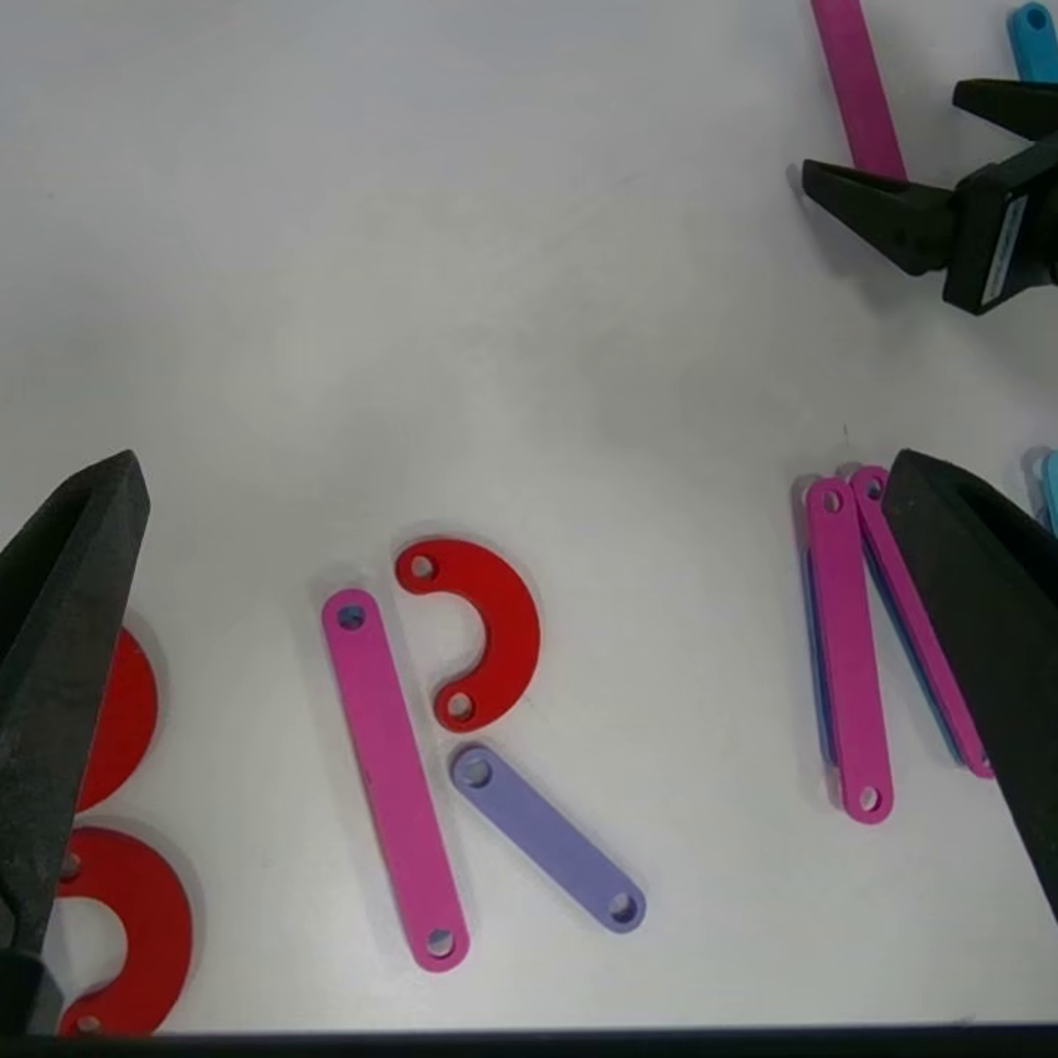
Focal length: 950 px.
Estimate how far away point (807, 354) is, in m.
0.39
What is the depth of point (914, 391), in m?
0.39
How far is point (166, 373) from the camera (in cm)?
33.5
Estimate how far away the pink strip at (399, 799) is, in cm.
31.7
